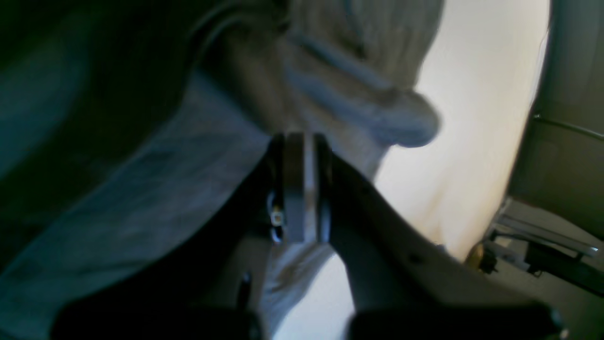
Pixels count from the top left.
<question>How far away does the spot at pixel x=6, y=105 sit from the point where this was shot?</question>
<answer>0.067 m</answer>
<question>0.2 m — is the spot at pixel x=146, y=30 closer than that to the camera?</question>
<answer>Yep</answer>
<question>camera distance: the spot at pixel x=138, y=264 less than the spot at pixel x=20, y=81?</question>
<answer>Nope</answer>
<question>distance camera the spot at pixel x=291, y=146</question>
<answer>0.094 m</answer>
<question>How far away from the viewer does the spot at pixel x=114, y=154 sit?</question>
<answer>0.087 m</answer>
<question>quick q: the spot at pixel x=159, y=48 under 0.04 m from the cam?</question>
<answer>Nope</answer>
